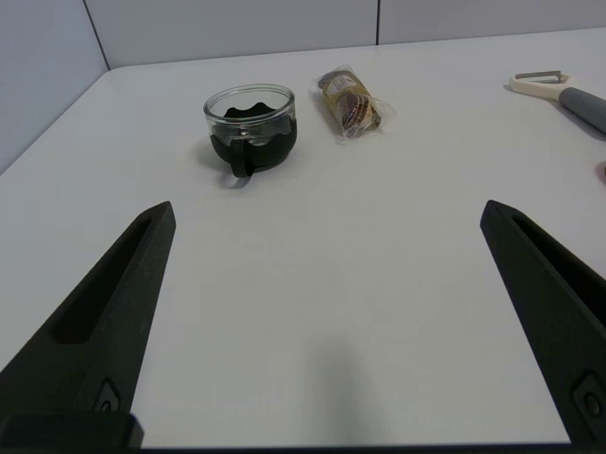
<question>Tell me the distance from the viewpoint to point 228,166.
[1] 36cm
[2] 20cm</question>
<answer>1</answer>
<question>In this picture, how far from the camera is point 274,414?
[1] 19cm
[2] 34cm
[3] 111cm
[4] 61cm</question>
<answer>1</answer>
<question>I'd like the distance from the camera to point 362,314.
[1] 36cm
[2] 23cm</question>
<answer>2</answer>
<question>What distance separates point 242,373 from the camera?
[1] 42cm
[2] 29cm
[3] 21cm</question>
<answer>3</answer>
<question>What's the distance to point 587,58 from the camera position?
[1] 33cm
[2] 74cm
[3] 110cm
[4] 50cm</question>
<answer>4</answer>
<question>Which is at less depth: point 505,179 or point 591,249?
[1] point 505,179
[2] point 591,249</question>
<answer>2</answer>
